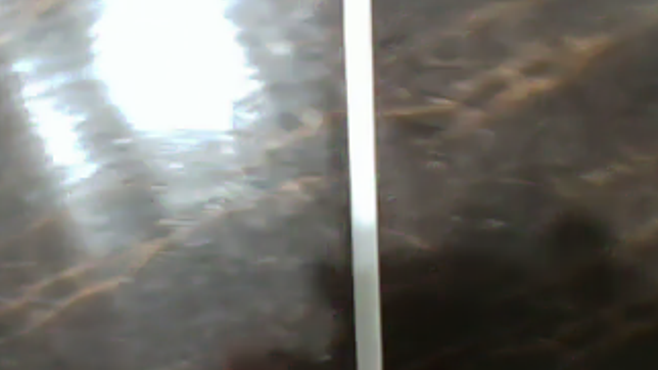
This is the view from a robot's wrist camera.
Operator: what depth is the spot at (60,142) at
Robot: 49.3 cm
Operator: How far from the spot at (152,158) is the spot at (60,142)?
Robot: 5.1 cm
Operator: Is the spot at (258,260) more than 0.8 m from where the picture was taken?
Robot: No
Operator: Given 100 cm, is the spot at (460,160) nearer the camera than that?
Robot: Yes
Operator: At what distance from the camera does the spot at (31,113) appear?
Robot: 49.0 cm
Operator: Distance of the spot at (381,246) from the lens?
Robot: 51.3 cm
